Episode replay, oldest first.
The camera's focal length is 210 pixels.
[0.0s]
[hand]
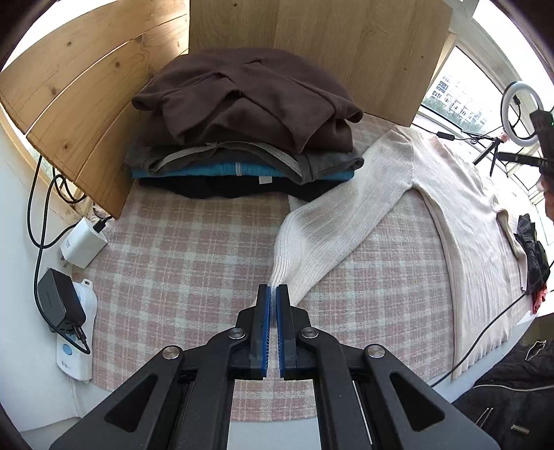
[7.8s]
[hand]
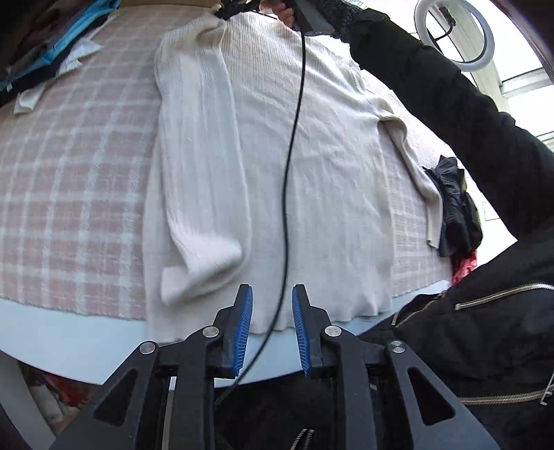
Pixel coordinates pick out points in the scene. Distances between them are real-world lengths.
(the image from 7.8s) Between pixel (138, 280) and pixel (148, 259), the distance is 0.021 m.
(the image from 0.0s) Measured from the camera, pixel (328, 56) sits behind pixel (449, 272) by 0.060 m.
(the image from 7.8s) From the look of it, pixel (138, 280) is 0.157 m from the camera.
